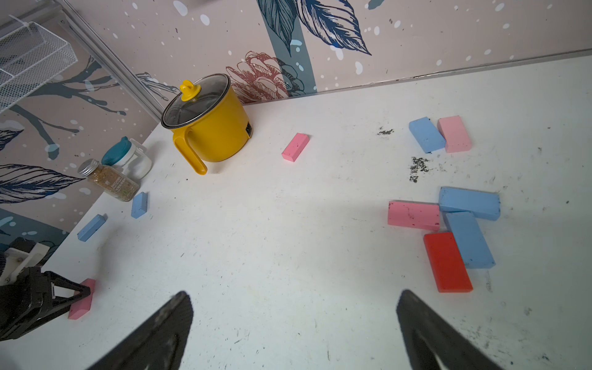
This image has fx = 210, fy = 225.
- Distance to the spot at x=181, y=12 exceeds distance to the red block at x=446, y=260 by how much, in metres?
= 0.27
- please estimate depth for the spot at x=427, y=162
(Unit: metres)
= 0.33
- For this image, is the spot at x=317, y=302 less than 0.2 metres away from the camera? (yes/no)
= no
